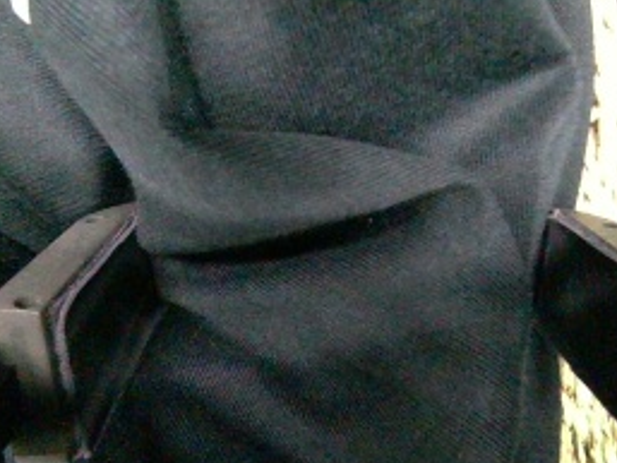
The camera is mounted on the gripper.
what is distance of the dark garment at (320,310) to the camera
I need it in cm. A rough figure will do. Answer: 8 centimeters
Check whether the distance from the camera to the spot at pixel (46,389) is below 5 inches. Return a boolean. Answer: true
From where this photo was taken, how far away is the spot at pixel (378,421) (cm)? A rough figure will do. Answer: 8 centimeters
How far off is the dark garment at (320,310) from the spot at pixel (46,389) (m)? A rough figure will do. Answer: 0.04 meters
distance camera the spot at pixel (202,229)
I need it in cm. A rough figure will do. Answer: 8 centimeters
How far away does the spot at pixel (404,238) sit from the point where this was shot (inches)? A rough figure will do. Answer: 3 inches
